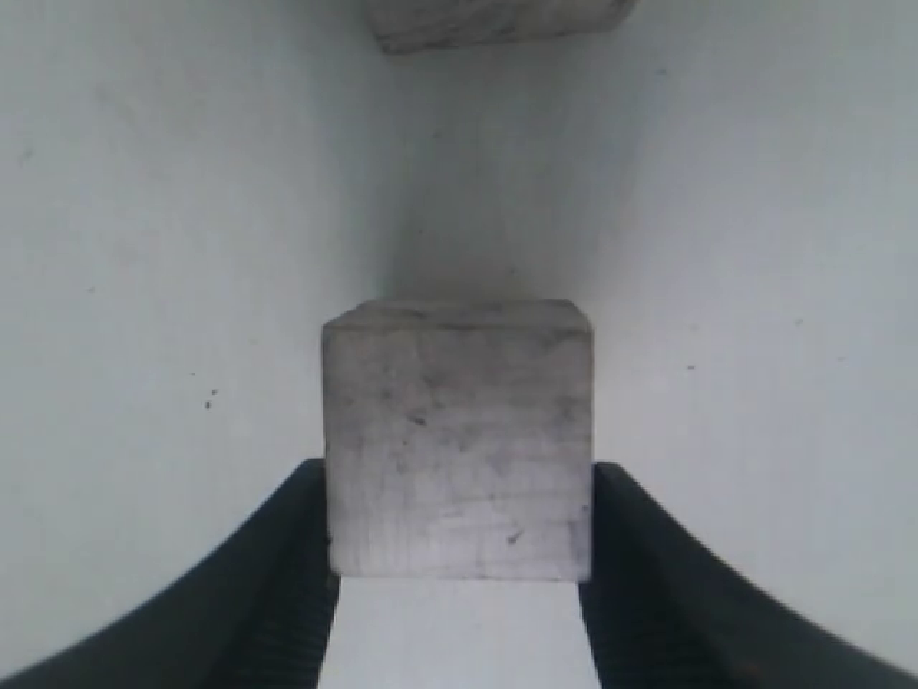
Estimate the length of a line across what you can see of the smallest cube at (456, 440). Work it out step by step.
Actual size ≈ 3.5 cm
Edge pixels: (326, 440), (591, 440)
Size in the image = 591 − 326 = 265 px
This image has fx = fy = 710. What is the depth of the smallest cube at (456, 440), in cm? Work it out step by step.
Depth = focal length × actual size / size in the image = 710 × 3.5 / 265 = 9.4 cm
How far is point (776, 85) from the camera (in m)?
0.144
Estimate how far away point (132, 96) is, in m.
0.148
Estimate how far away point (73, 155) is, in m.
0.149
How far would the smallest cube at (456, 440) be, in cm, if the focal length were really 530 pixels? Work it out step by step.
Depth = focal length × actual size / size in the image = 530 × 3.5 / 265 = 7.0 cm
